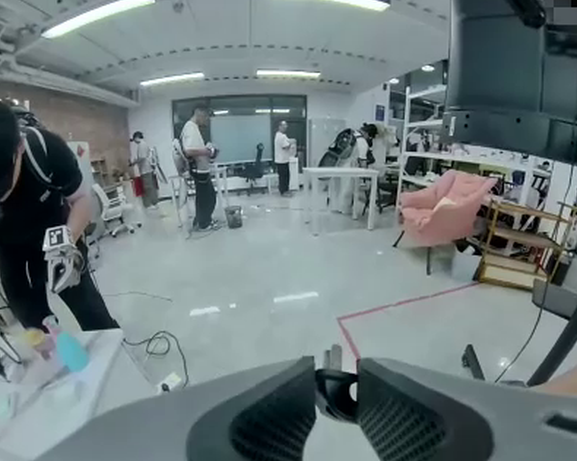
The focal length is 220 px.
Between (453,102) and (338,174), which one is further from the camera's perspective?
(338,174)

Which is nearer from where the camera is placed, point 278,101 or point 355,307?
point 355,307

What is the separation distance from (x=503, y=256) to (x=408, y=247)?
995 mm

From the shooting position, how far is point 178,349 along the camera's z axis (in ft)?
3.696

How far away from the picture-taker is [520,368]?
619mm

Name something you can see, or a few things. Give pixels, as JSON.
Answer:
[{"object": "dark screen", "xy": [513, 54]}, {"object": "cable", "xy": [333, 393]}]

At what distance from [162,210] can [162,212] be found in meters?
0.166

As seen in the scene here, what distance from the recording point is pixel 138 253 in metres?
2.558

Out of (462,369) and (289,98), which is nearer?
(462,369)

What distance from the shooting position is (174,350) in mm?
1117

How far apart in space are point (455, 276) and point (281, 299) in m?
1.465

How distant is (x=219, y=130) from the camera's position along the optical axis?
5288 millimetres

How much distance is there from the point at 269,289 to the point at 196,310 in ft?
1.777

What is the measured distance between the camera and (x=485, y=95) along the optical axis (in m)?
0.439

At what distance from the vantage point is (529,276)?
111.1 cm

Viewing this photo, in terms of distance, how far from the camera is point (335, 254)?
213.9 cm

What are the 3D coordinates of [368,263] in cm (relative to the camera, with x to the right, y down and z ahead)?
(72.9, 29.7, 190.3)

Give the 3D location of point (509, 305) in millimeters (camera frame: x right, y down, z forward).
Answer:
(1615, 535, 1069)
